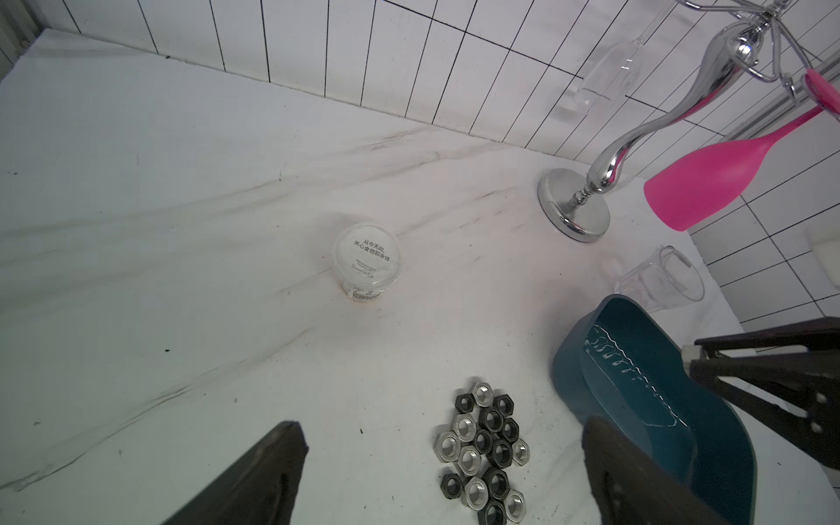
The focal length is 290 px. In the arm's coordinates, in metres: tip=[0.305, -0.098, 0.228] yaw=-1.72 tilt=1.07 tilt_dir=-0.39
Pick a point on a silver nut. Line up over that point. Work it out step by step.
Silver nut: at (447, 445)
Going straight down, the gripper lands at: (341, 447)
Error right in the picture ≈ 0.102 m
Error up in the picture ≈ 0.002 m
Picture right, in the arm's axes = (cos(yaw), sin(yaw)) = (cos(-1.72), sin(-1.72)) = (-0.149, -0.989)
Picture up, in the arm's axes = (-sin(yaw), cos(yaw)) = (0.989, -0.149)
Move = error right × picture right + error up × picture up = 0.102 × (-0.149, -0.989) + 0.002 × (0.989, -0.149) = (-0.013, -0.101) m
Goal = tip + move = (0.305, -0.098) + (-0.013, -0.101) = (0.292, -0.199) m
Distance to move = √((-0.013)² + (-0.101)²) = 0.102 m
Lined up already (within 0.02 m)? 0.102 ≥ 0.02, so no
